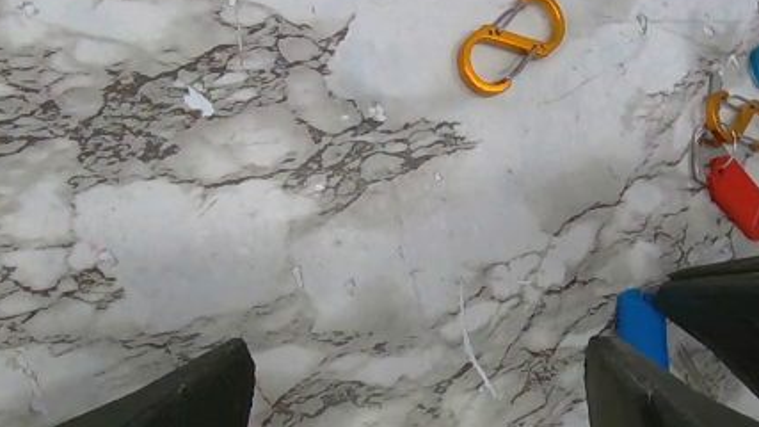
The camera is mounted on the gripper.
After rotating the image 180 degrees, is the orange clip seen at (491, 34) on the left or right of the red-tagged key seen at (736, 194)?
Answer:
Right
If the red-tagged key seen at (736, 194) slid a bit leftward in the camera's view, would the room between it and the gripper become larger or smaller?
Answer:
Smaller
